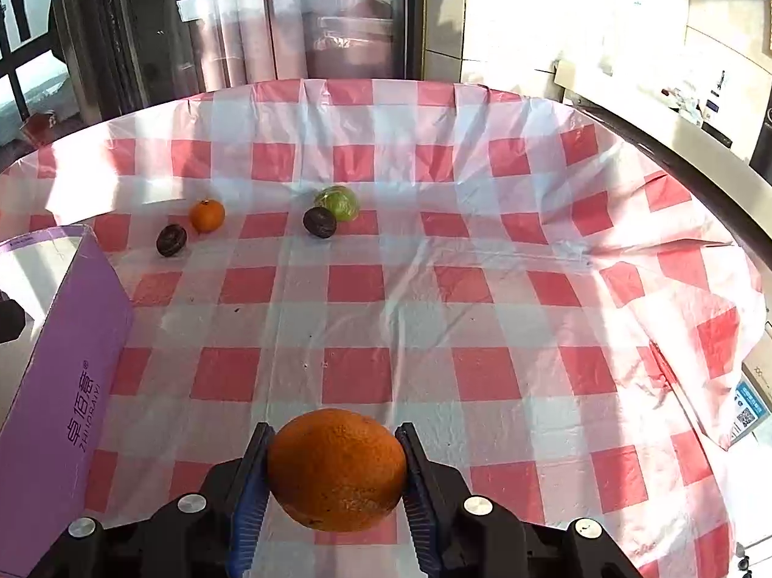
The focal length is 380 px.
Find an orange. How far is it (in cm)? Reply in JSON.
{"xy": [337, 469], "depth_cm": 8.8}
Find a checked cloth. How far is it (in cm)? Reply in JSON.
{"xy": [454, 327], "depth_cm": 33.7}
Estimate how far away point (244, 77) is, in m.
0.593
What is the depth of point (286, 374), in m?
0.315
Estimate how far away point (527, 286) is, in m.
0.370
